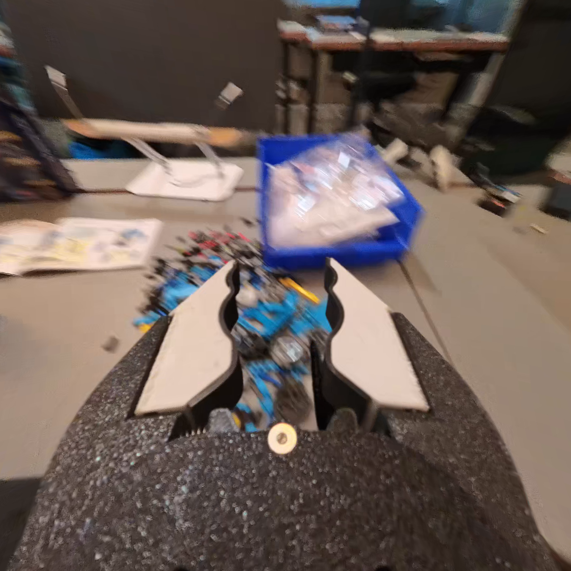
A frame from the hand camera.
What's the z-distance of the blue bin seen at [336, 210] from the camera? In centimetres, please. 32 cm.
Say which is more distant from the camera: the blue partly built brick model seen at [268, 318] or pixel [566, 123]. I'd go with pixel [566, 123].
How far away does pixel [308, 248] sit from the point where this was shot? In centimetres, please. Close to 34 cm.
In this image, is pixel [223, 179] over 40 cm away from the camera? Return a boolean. True
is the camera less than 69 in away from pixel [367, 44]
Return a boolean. True
